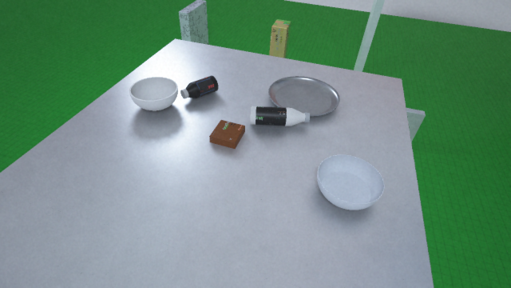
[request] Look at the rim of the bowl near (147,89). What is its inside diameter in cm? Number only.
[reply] 13.2
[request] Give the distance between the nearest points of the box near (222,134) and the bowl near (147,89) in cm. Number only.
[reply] 16.0
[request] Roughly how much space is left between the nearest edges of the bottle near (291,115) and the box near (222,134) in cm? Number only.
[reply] 2.4
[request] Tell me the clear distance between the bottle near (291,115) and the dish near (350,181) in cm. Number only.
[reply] 17.1
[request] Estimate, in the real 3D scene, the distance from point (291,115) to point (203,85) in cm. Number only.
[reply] 30.6
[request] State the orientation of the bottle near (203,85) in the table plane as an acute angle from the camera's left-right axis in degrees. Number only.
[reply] 40
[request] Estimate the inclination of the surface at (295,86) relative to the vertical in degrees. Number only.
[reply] 89
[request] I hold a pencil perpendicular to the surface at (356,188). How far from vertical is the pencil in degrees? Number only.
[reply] 0
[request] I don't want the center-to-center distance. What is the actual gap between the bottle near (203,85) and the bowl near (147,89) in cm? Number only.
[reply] 1.0
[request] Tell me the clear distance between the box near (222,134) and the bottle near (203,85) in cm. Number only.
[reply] 14.8
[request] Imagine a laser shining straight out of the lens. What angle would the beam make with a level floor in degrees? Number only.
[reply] 42
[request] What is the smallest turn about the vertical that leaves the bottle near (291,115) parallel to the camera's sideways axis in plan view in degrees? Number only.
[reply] 0
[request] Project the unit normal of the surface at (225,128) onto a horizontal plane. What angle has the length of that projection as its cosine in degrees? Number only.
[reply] 90
